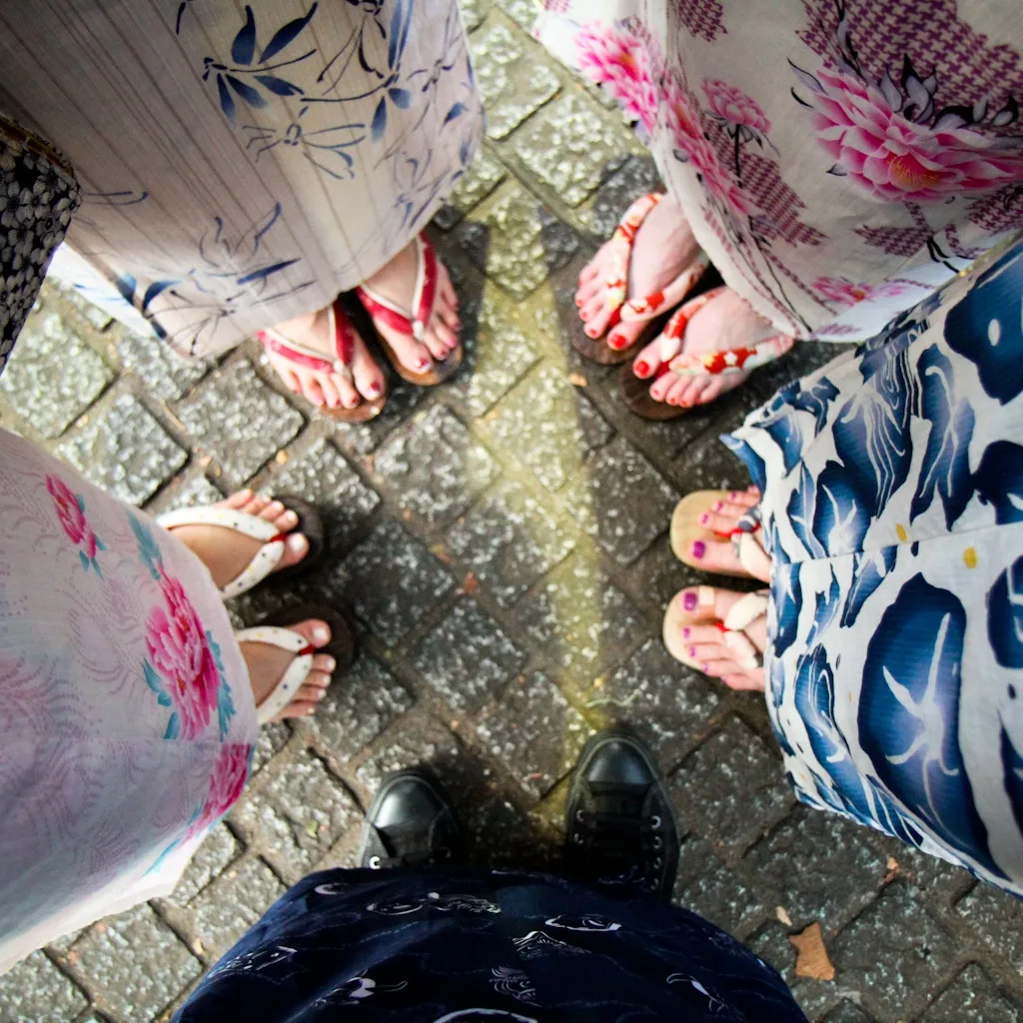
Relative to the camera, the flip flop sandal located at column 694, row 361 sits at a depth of 875 millimeters.
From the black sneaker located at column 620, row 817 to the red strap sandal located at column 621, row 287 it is 540 millimeters.
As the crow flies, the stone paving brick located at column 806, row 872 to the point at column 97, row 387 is 905 millimeters.
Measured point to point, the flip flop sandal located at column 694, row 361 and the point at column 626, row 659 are 316 millimeters apart.
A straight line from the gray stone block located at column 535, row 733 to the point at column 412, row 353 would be 417 millimeters long.
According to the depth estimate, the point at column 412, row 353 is 890 millimeters from the camera.
